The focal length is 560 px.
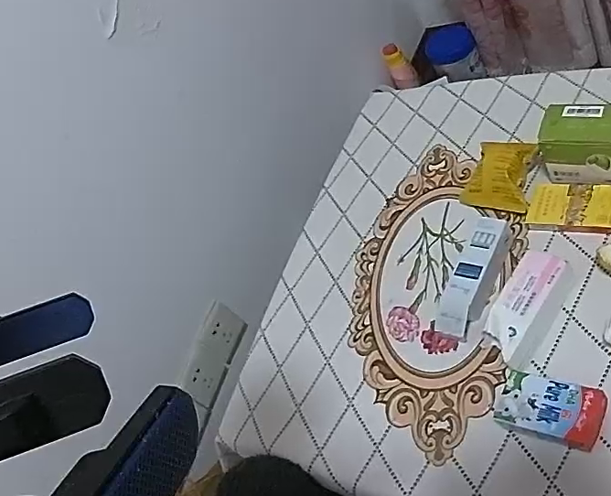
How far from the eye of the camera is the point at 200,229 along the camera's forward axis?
99.4 cm

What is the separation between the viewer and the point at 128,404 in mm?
882

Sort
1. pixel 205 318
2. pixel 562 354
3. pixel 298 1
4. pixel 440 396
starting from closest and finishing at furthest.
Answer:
pixel 562 354 < pixel 440 396 < pixel 205 318 < pixel 298 1

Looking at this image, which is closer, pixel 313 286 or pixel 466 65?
pixel 313 286

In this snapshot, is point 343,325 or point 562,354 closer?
point 562,354

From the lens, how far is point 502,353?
50.8 centimetres

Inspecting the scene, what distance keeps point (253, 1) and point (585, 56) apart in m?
0.81

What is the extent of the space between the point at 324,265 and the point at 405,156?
0.19 m

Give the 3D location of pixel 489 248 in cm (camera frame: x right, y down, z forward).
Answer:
(18.4, 0.1, 54.4)

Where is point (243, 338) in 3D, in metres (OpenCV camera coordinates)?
(-0.121, 0.170, 1.063)

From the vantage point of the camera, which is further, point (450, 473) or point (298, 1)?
point (298, 1)

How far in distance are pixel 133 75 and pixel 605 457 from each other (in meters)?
0.84

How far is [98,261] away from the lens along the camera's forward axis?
0.84 meters

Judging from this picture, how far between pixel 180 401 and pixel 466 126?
0.67 m

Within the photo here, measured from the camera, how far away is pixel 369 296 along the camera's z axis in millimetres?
641

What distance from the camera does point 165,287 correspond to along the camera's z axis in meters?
0.94

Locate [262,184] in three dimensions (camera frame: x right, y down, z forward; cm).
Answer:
(-8.7, -12.3, 109.9)

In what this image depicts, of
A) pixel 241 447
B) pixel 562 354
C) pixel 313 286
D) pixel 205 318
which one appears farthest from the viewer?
pixel 205 318

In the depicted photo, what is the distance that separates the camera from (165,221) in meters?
0.93

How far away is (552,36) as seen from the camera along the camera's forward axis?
3.764 ft

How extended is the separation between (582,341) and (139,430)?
1.527ft

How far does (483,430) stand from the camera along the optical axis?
1.561 feet

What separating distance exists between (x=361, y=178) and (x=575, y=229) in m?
0.32
